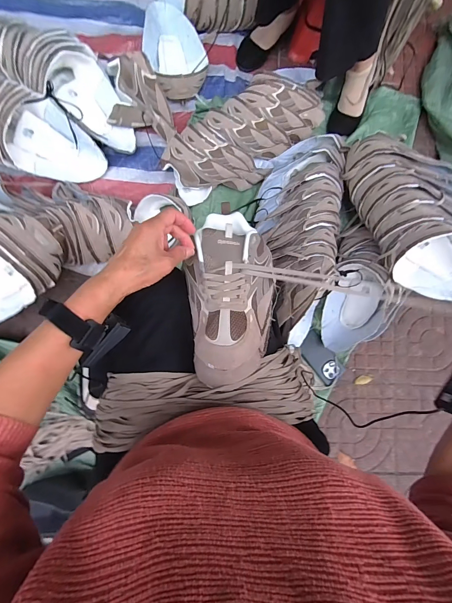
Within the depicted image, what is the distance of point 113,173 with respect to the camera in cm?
84.4

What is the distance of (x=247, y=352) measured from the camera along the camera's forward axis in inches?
17.31

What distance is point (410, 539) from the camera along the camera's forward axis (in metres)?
0.213

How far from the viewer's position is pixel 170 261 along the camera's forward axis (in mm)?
375

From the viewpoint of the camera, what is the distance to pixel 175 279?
1.583ft

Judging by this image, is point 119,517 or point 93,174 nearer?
point 119,517

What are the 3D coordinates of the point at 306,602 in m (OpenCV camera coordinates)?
(0.044, 0.166, 0.167)

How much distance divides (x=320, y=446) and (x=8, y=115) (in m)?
0.908

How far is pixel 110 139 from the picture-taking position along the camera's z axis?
796mm

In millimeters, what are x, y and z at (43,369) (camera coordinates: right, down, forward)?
(-182, 68, 301)

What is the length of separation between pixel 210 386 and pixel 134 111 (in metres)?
0.723

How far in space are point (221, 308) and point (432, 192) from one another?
55.1cm

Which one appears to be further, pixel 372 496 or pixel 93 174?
pixel 93 174

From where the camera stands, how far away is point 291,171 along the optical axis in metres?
0.833

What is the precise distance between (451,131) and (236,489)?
108.3cm

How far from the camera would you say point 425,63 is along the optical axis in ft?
3.075

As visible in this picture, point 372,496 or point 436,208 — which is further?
point 436,208

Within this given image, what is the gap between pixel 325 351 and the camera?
2.797 ft

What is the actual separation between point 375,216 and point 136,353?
0.611 metres

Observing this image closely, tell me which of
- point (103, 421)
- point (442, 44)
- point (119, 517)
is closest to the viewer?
point (119, 517)

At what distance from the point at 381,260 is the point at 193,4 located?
32.33 inches

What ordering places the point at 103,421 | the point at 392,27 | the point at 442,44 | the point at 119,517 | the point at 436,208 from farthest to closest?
the point at 442,44
the point at 392,27
the point at 436,208
the point at 103,421
the point at 119,517

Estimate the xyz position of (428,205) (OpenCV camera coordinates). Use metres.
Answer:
(0.425, -0.203, 0.635)
